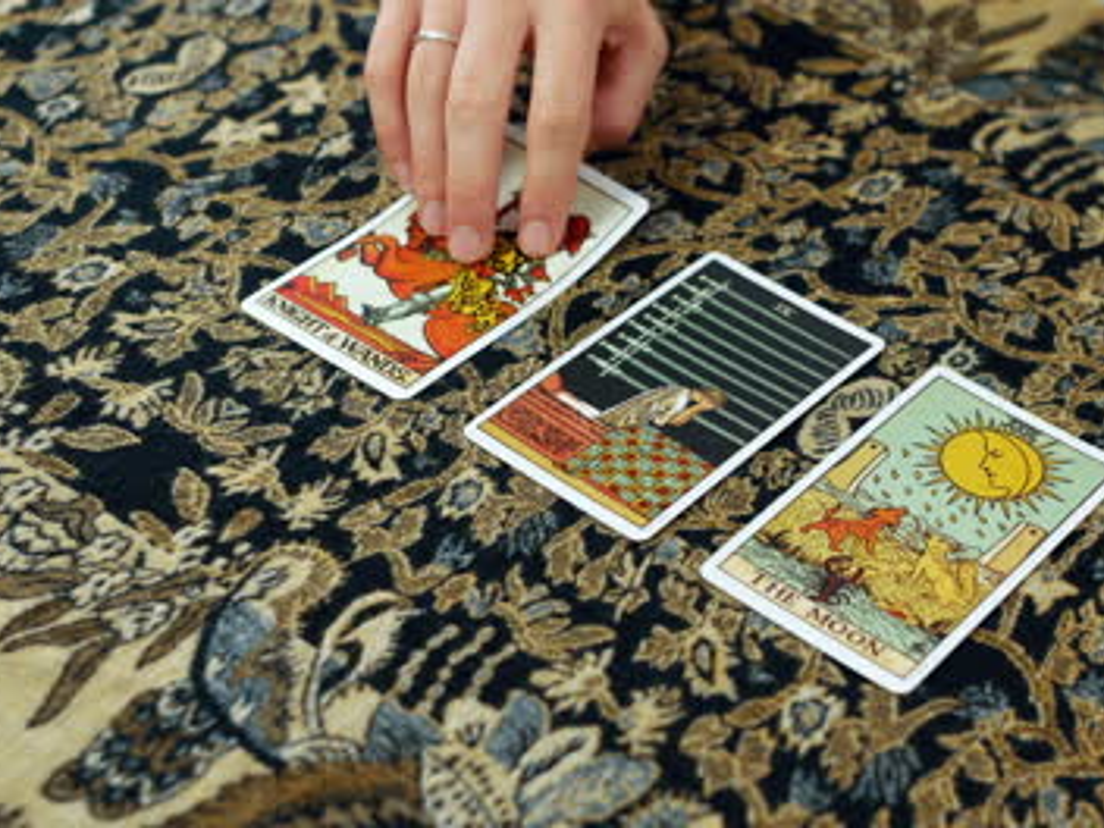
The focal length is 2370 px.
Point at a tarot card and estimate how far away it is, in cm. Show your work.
Location: (914, 528)
Edge pixels: (757, 610), (1080, 440)
Size in pixels = sqrt((1080 - 757)^2 + (610 - 440)^2) = 365 px
Physical size ≈ 10.7 cm
Distance = focal length * physical size / size in pixels = 2370 * 10.7 / 365 = 69.5 cm
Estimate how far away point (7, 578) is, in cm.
67.9
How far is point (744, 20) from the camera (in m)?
0.885
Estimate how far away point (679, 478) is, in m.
0.708
